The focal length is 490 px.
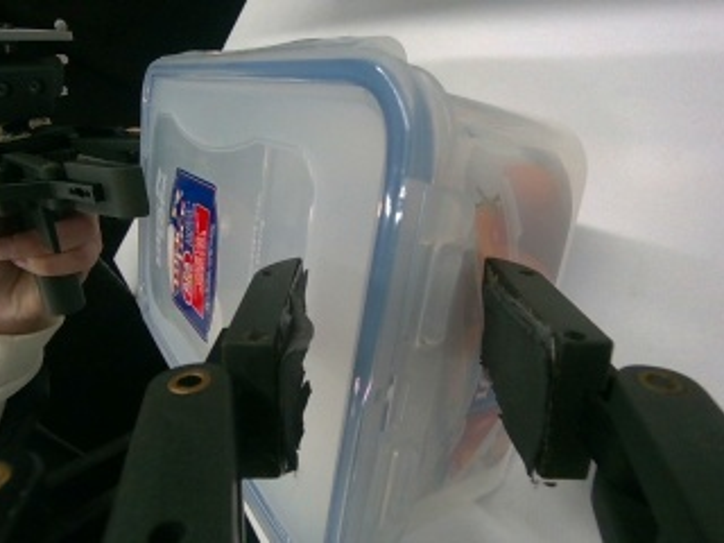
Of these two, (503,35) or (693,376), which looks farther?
(503,35)

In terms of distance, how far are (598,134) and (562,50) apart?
4.5 centimetres

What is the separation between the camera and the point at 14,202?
213mm

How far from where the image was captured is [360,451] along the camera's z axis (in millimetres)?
88

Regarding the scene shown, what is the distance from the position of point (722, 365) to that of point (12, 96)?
321mm

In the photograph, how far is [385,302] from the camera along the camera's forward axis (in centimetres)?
8.1

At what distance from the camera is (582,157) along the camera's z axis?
6.84 inches

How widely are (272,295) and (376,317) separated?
1.8cm

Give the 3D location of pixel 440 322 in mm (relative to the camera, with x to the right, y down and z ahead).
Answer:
(14, 9, 90)

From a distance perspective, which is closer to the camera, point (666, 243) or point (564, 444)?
point (564, 444)

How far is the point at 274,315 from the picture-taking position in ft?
0.250

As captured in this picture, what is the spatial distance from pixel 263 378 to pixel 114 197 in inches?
6.98

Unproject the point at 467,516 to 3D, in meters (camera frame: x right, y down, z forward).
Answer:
(0.035, 0.082, 0.163)

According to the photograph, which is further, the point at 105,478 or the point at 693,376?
the point at 693,376

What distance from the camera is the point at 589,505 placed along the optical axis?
0.139m

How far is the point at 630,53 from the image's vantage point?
0.175 m

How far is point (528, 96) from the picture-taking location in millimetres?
201
